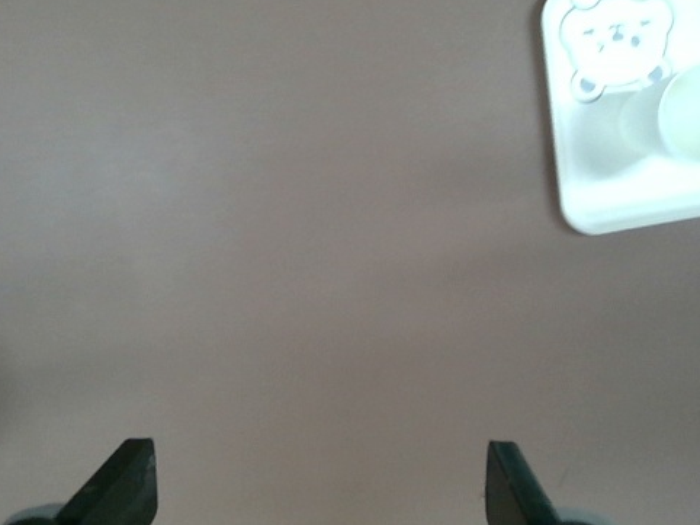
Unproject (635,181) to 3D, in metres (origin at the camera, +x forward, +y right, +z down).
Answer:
(0.508, 0.261, -0.074)

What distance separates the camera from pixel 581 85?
493mm

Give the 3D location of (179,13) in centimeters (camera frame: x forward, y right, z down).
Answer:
(47.6, -14.5, -21.1)

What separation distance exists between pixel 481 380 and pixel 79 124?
0.433 m

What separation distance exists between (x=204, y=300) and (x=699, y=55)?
49.7cm

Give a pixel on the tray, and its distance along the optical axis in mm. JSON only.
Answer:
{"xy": [612, 186], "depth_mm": 508}

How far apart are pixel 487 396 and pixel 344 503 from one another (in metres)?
0.176

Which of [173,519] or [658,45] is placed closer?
[658,45]

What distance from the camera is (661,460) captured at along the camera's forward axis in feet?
1.835

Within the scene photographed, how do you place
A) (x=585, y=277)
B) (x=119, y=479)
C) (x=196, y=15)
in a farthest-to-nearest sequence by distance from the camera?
(x=585, y=277), (x=196, y=15), (x=119, y=479)

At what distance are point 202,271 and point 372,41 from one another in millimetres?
253

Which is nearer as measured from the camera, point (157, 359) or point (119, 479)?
point (119, 479)

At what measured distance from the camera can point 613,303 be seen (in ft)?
1.740

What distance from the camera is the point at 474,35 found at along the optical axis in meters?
0.486

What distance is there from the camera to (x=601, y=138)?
502mm

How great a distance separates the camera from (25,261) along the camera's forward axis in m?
0.508

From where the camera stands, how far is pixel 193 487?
549mm

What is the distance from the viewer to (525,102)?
1.631ft
